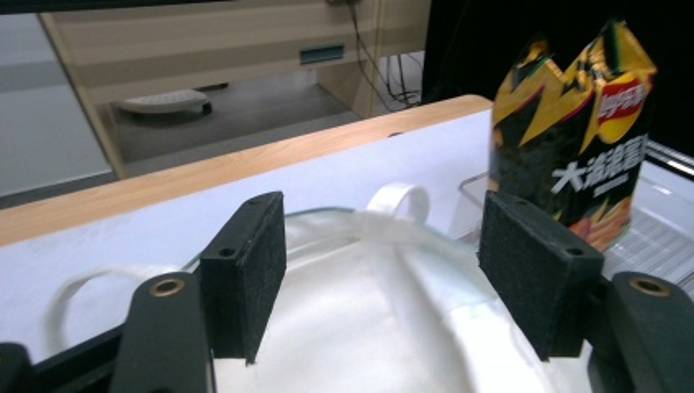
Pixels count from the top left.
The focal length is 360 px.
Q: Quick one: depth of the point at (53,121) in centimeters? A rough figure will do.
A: ~115cm
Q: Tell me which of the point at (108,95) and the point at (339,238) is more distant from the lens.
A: The point at (108,95)
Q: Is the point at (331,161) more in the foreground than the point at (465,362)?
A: No
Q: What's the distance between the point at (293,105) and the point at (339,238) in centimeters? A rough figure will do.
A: ~177cm
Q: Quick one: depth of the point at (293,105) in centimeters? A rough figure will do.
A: ~195cm
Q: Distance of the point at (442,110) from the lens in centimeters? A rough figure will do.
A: ~65cm
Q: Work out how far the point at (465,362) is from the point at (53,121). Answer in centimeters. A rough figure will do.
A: ~143cm
